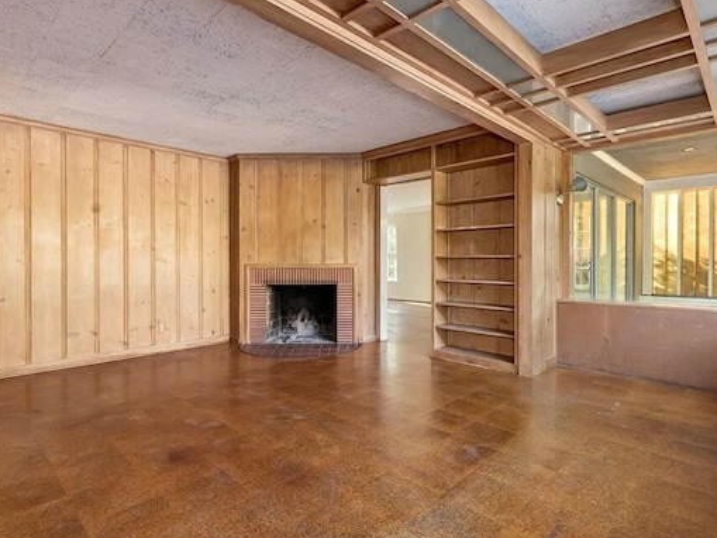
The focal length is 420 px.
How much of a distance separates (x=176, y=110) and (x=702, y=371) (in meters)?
5.10

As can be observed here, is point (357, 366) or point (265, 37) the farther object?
point (357, 366)

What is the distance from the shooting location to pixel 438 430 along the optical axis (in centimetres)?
270

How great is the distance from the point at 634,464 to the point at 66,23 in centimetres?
397

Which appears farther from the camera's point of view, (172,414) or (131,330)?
(131,330)

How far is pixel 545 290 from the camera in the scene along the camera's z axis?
4.19 metres

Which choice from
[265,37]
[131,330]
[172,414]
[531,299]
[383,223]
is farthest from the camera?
[383,223]

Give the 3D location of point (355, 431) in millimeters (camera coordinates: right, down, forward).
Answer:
(-19, 1045, 2672)

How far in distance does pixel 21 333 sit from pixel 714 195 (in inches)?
288

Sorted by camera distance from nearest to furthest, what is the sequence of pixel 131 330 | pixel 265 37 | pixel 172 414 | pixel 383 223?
pixel 265 37 < pixel 172 414 < pixel 131 330 < pixel 383 223

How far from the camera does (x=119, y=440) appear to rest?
8.34ft

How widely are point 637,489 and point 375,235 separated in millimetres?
4082

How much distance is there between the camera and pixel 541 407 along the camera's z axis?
10.3 ft

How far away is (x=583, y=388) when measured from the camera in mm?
3625

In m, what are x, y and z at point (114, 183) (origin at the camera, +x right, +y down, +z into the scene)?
(-2.69, -0.94, 4.55)

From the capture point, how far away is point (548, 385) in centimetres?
370

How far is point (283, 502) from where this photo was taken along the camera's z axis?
1894 millimetres

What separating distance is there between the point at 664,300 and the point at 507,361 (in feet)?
5.64

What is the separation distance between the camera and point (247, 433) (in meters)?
2.65

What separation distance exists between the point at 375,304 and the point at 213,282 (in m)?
2.19

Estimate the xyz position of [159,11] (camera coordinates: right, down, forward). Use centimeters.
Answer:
(-107, -138, 222)

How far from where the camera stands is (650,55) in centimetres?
246
